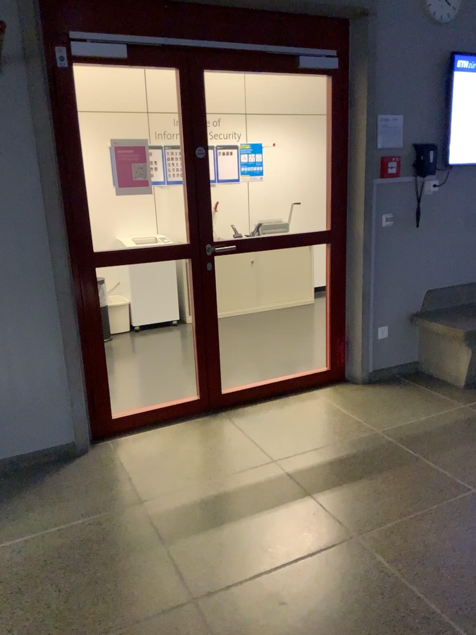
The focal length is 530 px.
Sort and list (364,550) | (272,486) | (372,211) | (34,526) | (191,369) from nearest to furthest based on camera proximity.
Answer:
1. (364,550)
2. (34,526)
3. (272,486)
4. (372,211)
5. (191,369)

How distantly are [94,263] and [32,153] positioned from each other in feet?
2.08

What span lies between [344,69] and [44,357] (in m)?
2.51

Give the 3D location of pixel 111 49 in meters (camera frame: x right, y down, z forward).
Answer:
(-0.64, -1.34, 2.69)

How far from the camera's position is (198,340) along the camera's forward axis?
332cm

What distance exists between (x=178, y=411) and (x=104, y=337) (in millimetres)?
675

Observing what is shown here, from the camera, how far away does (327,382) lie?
3.77 metres

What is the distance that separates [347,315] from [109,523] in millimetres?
2120

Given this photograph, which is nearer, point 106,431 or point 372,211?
point 106,431

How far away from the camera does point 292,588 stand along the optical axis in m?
1.91

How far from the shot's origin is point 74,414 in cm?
294

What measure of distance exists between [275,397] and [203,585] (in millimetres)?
1756

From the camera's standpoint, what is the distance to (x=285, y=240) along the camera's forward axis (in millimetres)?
3533

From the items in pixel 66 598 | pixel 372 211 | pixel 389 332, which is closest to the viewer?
pixel 66 598

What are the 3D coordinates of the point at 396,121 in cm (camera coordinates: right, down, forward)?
(105, -125, 347)

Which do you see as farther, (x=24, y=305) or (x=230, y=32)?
(x=230, y=32)

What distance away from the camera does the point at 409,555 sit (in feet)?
6.74

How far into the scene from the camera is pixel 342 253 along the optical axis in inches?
141

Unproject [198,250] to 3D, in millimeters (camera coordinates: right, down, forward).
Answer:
(-233, -361, 3164)

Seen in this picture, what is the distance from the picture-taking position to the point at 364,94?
10.8ft

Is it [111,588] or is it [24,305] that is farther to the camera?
[24,305]

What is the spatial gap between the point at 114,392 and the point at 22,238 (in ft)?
4.89

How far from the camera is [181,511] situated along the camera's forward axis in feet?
7.82
